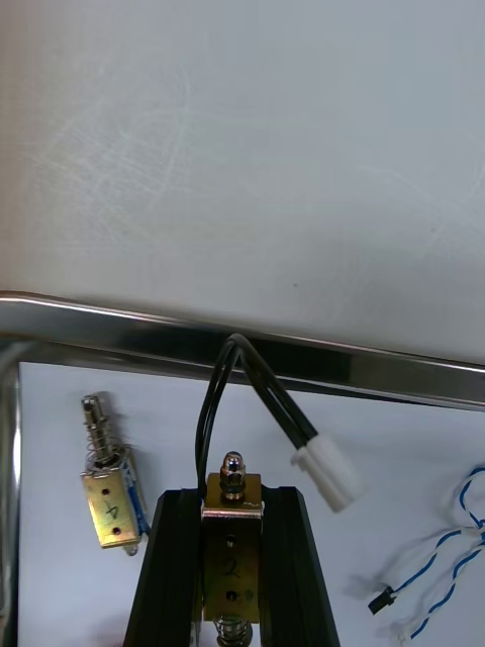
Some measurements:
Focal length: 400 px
### Guess how far the point at (x=400, y=498) is from the lens. In mm, please. Answer in JSON.
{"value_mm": 151}

### Report the depth value at the point at (x=104, y=253). In mm, please. Answer in JSON.
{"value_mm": 129}

### How far is the point at (x=153, y=295) from where the picture was taken in mm? Answer in JSON.
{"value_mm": 132}

### Let me know the depth of the point at (x=442, y=262). In mm, please. Answer in JSON.
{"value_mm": 133}

### Distance of the point at (x=299, y=235) from the lens in mm? Answer in JSON.
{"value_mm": 129}

### The point at (x=161, y=79) is how far from the camera in mm? Answer in JSON.
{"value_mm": 118}

